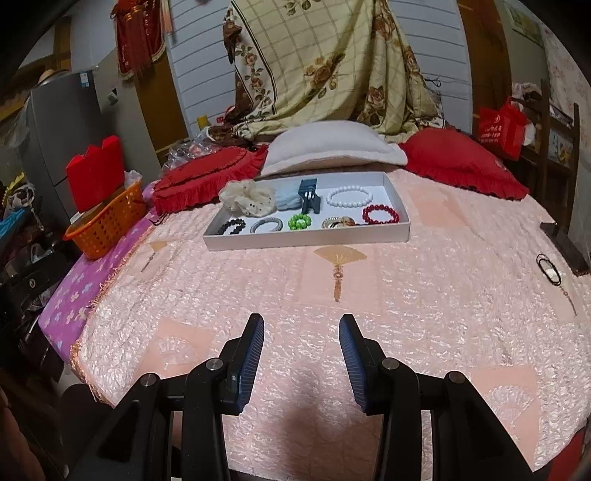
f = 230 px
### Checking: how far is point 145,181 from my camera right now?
roughly 144.9 cm

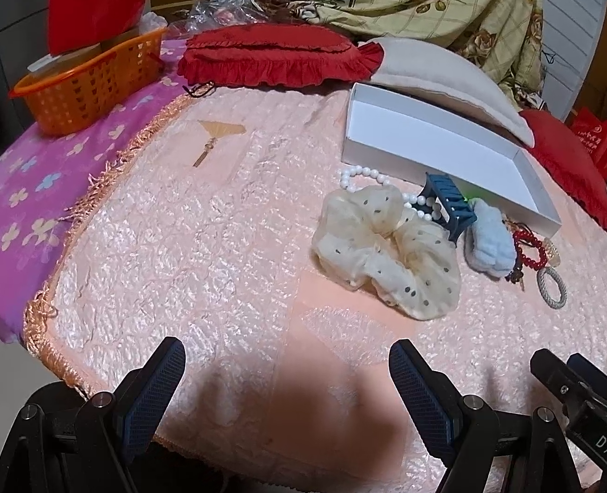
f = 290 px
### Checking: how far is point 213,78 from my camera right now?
roughly 42.9 cm

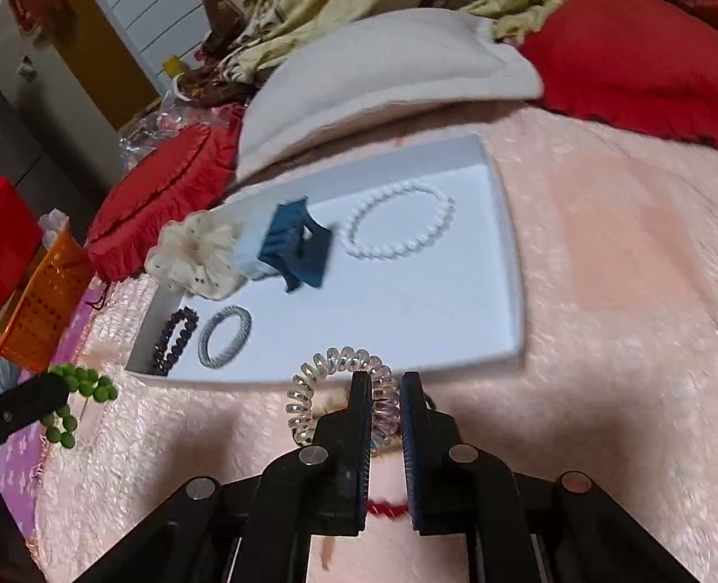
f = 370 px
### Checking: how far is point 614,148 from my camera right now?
roughly 23.9 cm

